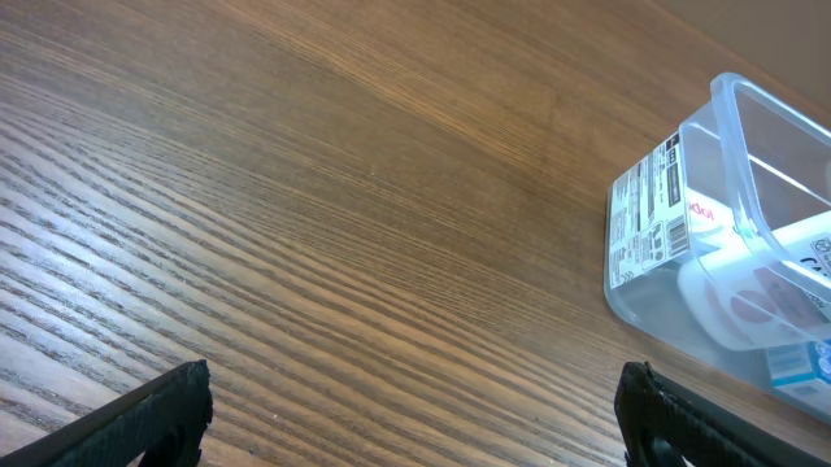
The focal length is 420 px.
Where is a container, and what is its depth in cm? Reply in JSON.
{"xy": [717, 276], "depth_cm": 20.0}
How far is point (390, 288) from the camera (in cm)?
21.0
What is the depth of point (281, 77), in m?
0.246
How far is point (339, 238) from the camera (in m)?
0.212
